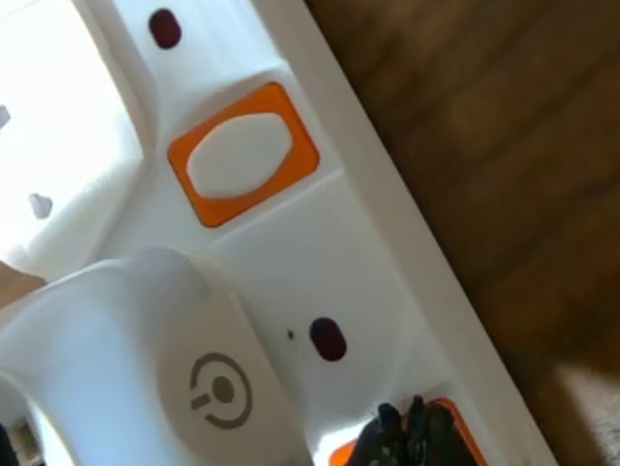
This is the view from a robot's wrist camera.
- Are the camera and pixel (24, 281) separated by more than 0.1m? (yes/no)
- yes
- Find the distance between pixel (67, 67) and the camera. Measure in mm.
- 116mm
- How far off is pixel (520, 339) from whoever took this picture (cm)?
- 11.1cm
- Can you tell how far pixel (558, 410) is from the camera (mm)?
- 110mm
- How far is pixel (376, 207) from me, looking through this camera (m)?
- 0.106m
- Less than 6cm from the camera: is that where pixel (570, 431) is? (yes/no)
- no
